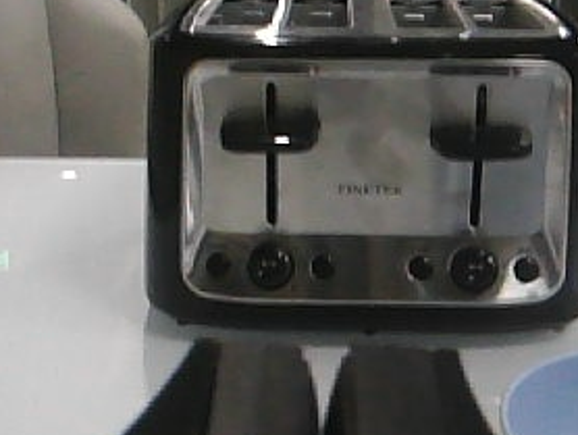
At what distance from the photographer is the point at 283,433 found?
98 mm

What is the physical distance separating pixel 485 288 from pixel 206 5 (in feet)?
0.841

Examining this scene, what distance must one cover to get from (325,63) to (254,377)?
17.69 inches

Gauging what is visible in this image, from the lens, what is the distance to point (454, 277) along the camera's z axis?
571 mm

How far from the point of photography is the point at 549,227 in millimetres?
568

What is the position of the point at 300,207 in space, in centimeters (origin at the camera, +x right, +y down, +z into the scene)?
(0.6, -0.6, 57.2)

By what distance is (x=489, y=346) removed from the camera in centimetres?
59.0

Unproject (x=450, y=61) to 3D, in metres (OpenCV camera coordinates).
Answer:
(0.086, -0.083, 0.540)

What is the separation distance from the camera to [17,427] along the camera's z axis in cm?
51.0

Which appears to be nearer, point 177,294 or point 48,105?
point 177,294

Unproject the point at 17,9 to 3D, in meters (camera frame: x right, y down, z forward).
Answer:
(-0.414, -0.318, 1.571)

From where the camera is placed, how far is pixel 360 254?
0.577 m

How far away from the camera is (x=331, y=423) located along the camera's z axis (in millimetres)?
105

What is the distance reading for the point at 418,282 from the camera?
574mm

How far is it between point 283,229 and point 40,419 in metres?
0.164

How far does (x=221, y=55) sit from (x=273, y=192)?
0.081 meters

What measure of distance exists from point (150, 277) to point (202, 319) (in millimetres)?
39

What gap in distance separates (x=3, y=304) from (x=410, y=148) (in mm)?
276

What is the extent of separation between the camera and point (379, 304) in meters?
0.576
